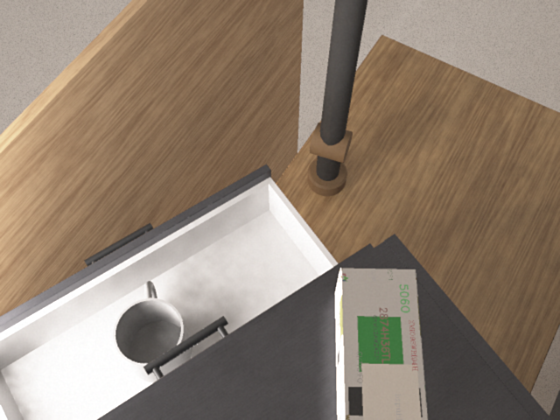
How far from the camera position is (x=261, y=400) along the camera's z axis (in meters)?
0.626

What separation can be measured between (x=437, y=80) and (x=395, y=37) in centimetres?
118.0

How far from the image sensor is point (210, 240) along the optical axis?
0.940 meters

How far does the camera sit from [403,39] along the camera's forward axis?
251.2 centimetres

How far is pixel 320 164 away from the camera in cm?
121.1

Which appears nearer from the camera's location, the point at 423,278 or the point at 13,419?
the point at 423,278

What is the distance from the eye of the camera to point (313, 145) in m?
1.153

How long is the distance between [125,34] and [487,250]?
2.445 feet

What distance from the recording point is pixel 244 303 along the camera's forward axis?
910 millimetres

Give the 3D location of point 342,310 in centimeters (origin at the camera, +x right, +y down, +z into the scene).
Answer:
(5.7, 9.2, 59.6)

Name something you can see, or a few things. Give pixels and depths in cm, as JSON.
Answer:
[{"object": "mug", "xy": [150, 333], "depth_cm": 88.5}]

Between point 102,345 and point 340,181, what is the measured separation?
0.563m

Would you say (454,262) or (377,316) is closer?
(377,316)

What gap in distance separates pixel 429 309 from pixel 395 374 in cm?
11.9

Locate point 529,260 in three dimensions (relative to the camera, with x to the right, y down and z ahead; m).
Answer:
(0.462, 0.093, 1.208)

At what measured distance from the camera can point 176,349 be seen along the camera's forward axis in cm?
70.9

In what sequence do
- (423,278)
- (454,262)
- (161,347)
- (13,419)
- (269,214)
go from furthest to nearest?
(454,262)
(269,214)
(161,347)
(13,419)
(423,278)

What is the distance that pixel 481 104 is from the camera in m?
1.377
